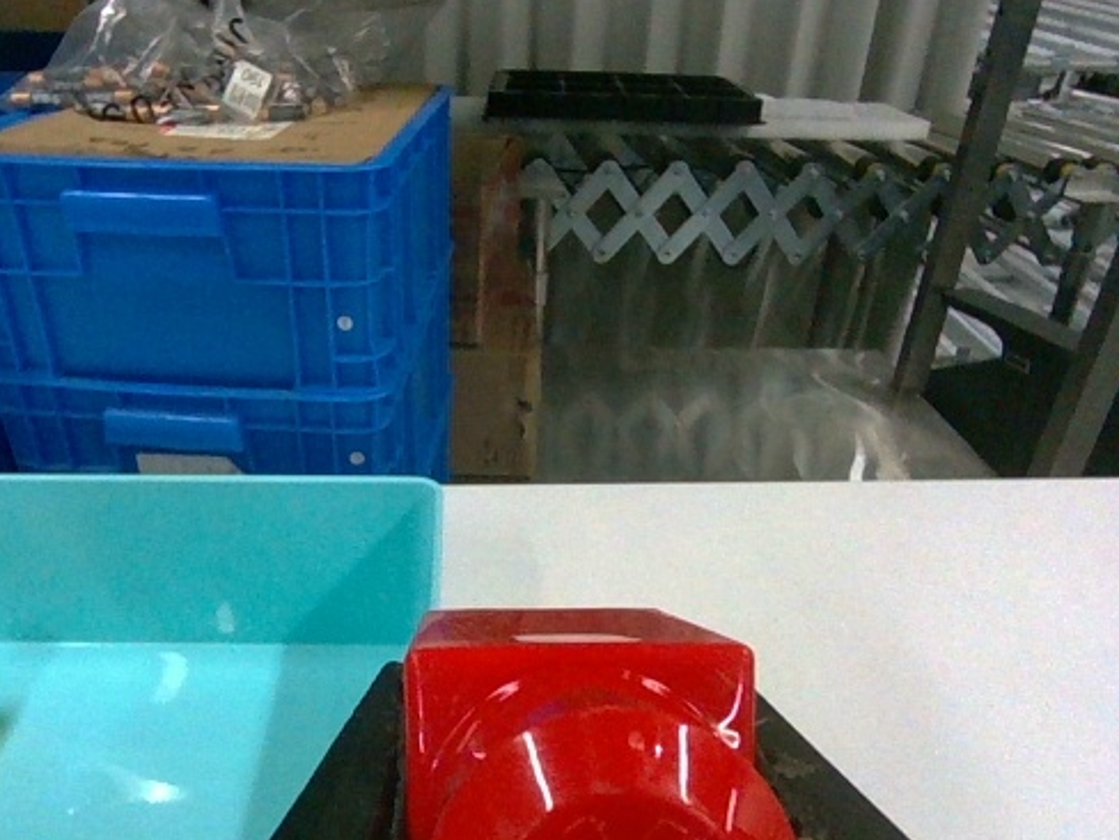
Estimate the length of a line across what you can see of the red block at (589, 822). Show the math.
Real size ~ 3.0 cm
Edge pixels: (411, 822), (787, 822)
Apparent size = 787 - 411 = 376 px
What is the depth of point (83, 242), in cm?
61.8
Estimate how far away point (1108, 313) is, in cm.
95.7
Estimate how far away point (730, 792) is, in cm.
6.7
